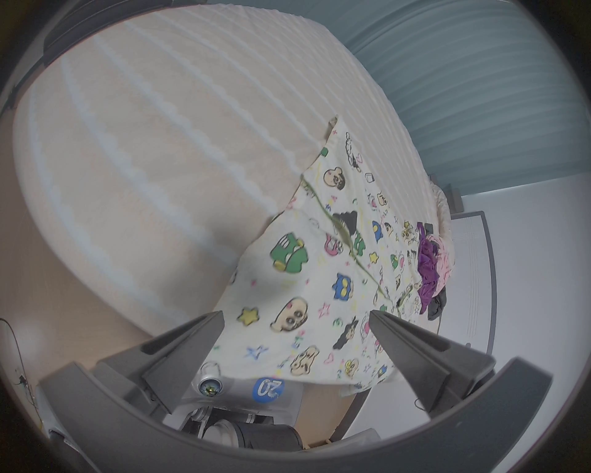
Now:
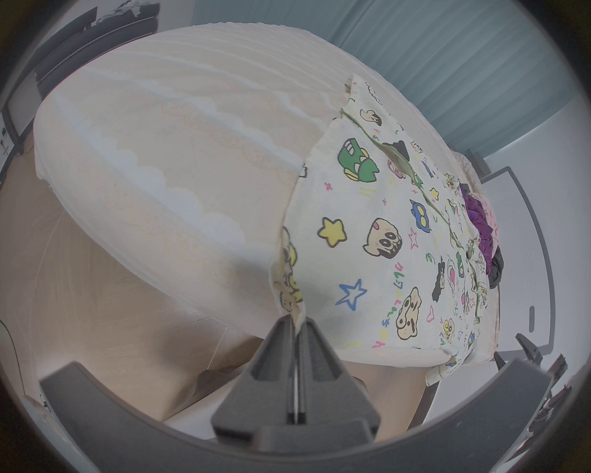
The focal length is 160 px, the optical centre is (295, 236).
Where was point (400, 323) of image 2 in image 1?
[294, 366]
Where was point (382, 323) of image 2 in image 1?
[277, 366]
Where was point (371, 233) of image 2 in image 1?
[282, 313]
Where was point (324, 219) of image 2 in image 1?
[244, 308]
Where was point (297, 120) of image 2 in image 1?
[245, 204]
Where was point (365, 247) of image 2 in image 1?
[272, 324]
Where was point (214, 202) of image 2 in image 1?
[169, 299]
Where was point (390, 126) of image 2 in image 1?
[351, 191]
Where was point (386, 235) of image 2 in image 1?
[295, 313]
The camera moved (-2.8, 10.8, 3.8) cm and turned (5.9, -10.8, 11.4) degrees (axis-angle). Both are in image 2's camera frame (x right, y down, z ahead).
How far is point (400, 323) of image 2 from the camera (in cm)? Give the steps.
In image 1: (294, 366)
Lens distortion: too large to triangulate
Depth by eye ≈ 11.7 cm
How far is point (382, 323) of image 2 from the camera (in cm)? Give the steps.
In image 1: (277, 366)
Lens distortion: too large to triangulate
Depth by eye ≈ 11.0 cm
